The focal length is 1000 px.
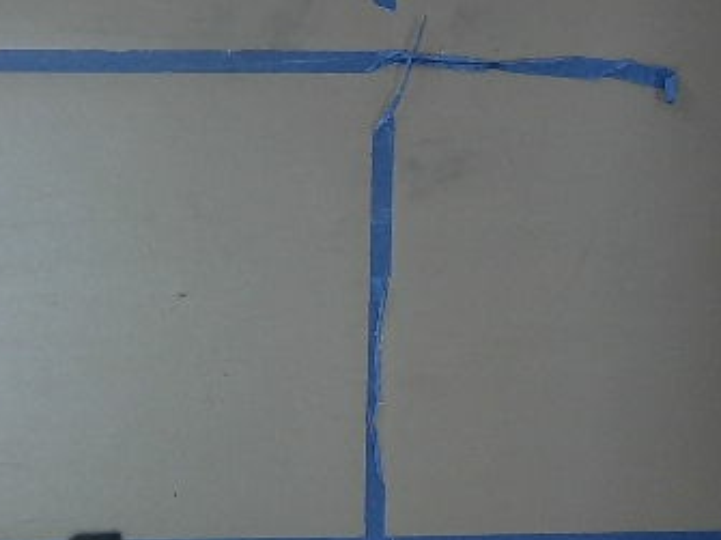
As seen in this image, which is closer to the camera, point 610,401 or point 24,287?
point 24,287

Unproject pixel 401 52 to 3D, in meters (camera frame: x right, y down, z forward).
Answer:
(0.018, -0.098, 0.444)

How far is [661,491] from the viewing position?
50.8 centimetres

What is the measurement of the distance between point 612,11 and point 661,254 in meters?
0.117

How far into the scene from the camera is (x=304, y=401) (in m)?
0.485

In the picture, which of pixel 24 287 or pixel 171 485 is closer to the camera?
pixel 24 287

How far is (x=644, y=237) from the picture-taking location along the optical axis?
47.3 cm

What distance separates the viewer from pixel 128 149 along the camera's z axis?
0.449 meters

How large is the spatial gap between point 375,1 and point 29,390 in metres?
0.244

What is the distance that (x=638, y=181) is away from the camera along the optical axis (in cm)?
46.6

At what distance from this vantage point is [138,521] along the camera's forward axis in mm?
497

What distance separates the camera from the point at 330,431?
0.490m

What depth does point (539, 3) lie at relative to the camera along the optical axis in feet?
1.450

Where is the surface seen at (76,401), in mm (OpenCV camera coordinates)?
(-135, 62, 479)

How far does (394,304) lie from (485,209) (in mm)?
62

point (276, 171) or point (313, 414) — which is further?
point (313, 414)

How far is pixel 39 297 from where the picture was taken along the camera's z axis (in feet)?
1.525

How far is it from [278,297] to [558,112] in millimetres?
155

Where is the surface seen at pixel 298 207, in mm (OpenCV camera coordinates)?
(-29, -29, 460)

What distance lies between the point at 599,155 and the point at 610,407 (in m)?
0.125
